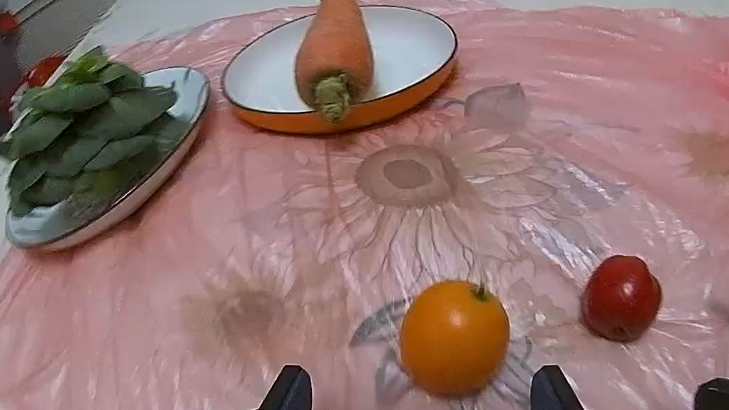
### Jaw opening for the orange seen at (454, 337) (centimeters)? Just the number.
3.8

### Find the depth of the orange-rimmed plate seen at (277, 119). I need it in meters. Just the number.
0.233

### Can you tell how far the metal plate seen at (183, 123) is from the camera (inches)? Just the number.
9.4

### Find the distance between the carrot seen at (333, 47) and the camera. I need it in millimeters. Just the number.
223

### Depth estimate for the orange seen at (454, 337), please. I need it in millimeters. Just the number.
138

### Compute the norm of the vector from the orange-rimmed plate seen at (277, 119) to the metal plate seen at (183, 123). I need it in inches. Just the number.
2.8

